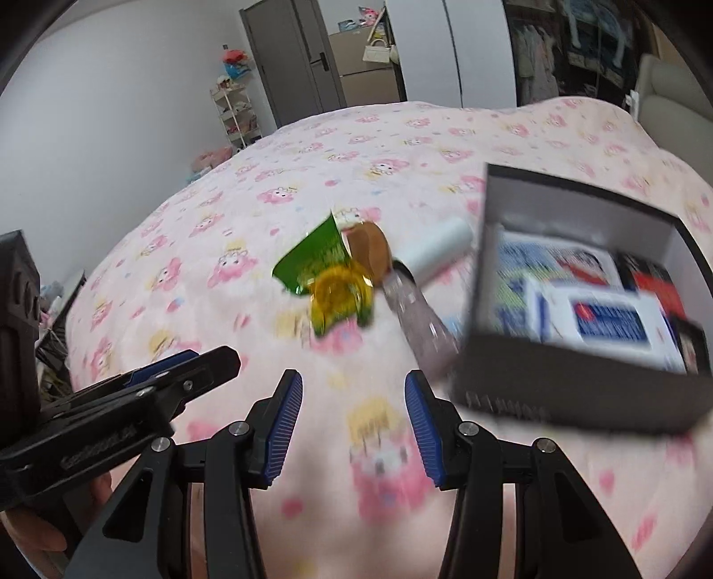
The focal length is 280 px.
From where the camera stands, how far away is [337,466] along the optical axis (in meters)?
0.183

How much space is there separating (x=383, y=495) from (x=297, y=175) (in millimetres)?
636

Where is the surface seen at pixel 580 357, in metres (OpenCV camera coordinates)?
(0.120, 0.028, 0.105)

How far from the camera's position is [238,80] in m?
1.840

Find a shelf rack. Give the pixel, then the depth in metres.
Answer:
(234,111), 1.874 metres

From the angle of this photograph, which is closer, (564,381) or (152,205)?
(564,381)

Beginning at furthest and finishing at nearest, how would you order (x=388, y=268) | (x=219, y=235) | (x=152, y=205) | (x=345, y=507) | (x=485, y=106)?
(x=152, y=205) > (x=485, y=106) > (x=219, y=235) > (x=388, y=268) > (x=345, y=507)

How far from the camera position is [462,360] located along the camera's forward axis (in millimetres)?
157

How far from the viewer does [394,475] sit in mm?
170

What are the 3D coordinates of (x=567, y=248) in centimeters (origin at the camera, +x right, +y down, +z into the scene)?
(23.6, -6.2, 23.0)

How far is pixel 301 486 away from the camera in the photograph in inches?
6.96

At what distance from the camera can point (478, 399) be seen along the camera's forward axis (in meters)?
0.183

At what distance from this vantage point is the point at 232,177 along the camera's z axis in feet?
2.369

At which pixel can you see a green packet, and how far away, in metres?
(311, 258), 0.319 metres

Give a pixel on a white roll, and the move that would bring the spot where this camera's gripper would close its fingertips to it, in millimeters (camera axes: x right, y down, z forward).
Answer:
(434,256), offset (88, -89, 155)

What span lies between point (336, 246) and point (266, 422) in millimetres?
255

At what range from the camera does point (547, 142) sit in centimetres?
54.7

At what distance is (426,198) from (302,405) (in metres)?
0.351

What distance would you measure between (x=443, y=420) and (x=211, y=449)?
2.95 inches

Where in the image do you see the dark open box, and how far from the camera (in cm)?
(575, 387), 12.2 cm

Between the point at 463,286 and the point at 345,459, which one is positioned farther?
the point at 463,286

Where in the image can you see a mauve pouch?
[421,321]
